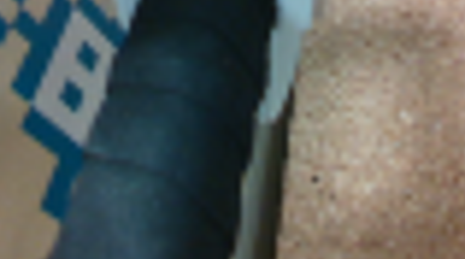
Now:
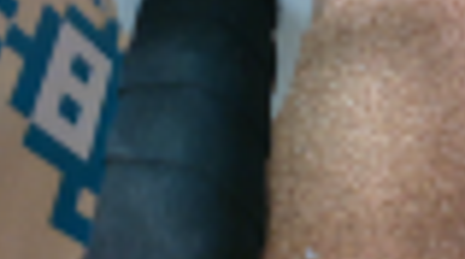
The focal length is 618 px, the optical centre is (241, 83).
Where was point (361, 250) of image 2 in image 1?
out of view
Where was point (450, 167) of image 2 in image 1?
out of view
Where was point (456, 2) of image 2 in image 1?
out of view
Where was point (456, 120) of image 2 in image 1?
out of view
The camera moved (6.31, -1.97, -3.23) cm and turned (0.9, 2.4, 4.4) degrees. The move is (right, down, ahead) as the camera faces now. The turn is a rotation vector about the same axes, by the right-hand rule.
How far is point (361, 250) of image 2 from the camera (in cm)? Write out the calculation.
Same point in image 1: out of view, so can't triangulate
Depth ≈ 24.8 cm
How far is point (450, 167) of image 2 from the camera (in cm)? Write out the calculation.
Same point in image 1: out of view, so can't triangulate
Depth ≈ 25.0 cm
